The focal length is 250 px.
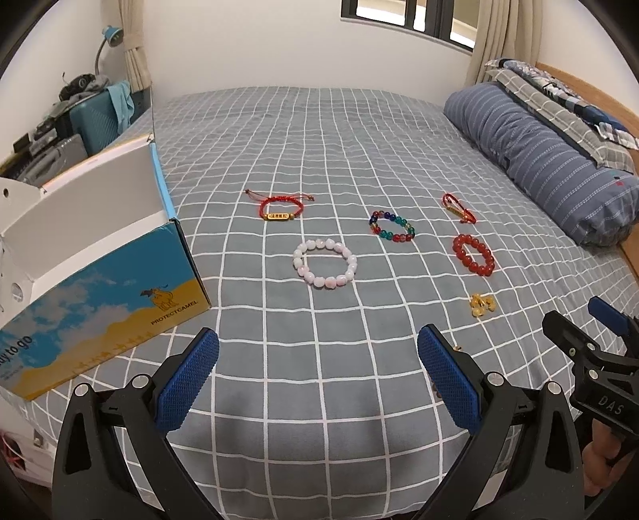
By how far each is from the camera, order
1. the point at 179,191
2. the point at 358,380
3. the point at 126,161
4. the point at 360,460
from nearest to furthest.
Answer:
the point at 360,460, the point at 358,380, the point at 126,161, the point at 179,191

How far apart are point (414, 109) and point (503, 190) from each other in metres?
0.60

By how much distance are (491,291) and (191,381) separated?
34.3cm

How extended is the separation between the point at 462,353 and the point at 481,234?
35.9cm

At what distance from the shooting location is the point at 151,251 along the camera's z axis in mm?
153

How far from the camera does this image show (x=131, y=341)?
0.609ft

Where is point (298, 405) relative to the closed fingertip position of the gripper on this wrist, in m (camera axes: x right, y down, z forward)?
(-0.016, 0.083, 0.048)

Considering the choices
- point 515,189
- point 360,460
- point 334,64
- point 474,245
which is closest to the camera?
point 360,460

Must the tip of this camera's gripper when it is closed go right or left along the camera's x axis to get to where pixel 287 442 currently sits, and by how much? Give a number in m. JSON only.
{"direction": "left", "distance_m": 0.024}

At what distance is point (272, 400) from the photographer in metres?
0.18

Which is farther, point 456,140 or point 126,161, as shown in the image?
point 456,140

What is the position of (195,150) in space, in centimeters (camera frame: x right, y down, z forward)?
(-32.1, -29.5, 54.1)

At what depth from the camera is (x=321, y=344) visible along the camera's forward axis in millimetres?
218

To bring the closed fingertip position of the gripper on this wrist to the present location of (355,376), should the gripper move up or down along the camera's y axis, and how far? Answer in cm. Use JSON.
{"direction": "down", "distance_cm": 6.4}

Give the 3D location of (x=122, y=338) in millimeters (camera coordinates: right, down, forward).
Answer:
(-192, 75, 176)

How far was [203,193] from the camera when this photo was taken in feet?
1.24

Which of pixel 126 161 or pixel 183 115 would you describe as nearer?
pixel 126 161

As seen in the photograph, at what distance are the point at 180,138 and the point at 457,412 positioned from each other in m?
0.86

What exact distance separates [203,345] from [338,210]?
11.84 inches

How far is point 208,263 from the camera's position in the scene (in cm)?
27.3

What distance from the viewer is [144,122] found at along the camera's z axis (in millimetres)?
741

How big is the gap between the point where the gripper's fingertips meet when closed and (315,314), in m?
0.11

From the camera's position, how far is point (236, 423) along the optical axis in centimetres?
16.4

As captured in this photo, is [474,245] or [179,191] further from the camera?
[179,191]

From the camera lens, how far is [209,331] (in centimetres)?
9.9

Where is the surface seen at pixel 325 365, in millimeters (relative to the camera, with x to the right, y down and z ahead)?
(7, 90, 204)

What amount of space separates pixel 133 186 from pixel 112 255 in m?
0.23
